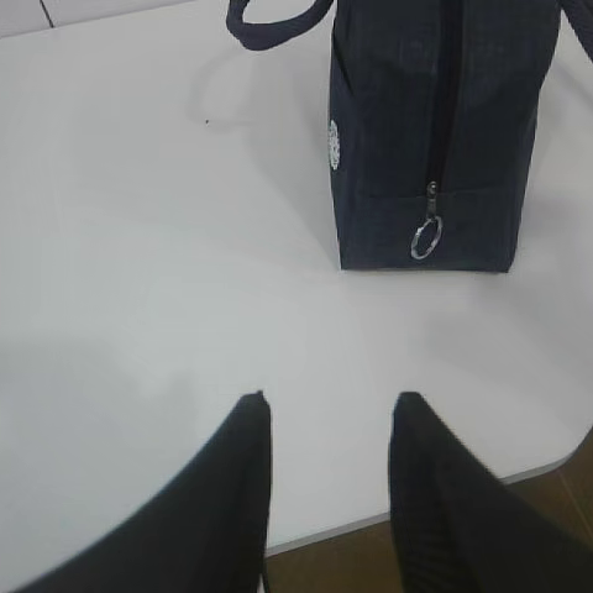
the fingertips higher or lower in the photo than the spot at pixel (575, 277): lower
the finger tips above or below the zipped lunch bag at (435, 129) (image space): below
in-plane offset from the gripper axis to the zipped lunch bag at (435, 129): 66 mm right / 27 mm up
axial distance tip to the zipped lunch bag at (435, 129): 275 mm
